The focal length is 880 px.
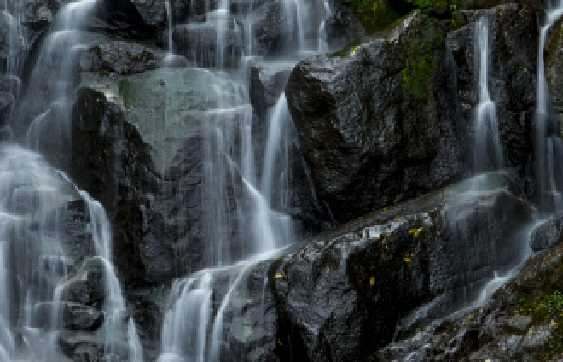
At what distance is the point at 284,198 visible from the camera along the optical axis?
11944mm

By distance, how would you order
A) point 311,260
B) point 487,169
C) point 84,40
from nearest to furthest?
point 311,260
point 487,169
point 84,40

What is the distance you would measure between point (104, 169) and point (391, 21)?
4.80m

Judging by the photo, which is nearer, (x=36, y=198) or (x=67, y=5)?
(x=36, y=198)

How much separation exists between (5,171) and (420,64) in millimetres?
6040

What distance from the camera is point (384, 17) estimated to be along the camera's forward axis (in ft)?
44.5

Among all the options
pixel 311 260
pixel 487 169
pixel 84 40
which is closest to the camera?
pixel 311 260

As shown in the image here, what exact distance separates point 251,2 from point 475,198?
5.80 meters

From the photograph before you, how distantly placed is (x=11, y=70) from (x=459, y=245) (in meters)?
8.16

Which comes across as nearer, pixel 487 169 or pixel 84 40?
pixel 487 169

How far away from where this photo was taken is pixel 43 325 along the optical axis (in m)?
11.0

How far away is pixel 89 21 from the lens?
572 inches

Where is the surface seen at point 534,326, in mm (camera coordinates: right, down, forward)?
(2215, 1301, 8180)

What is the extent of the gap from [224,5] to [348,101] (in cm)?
409

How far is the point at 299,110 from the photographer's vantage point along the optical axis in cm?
1158

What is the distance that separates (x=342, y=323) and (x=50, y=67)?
7.11 meters

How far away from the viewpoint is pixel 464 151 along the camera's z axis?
1165 centimetres

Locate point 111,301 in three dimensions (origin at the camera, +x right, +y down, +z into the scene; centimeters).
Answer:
(-224, 159, 1137)

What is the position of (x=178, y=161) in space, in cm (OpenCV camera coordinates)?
(-143, -27, 1201)

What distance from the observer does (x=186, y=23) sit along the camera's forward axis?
14507mm

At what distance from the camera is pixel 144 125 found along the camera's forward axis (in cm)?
1226

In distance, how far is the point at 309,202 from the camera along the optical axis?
11.8 metres
